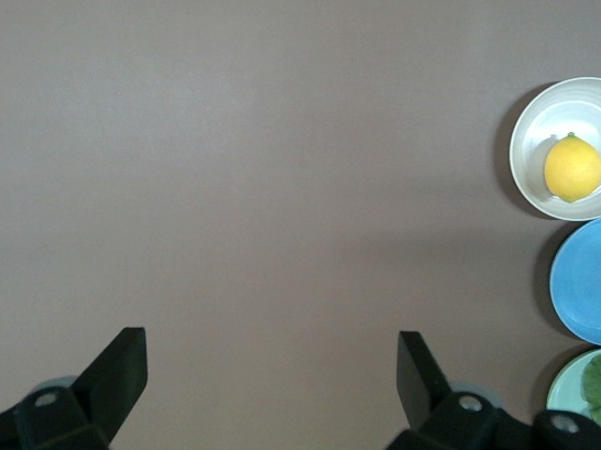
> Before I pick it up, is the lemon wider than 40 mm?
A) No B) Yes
B
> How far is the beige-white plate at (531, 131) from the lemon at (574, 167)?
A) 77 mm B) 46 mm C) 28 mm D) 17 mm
A
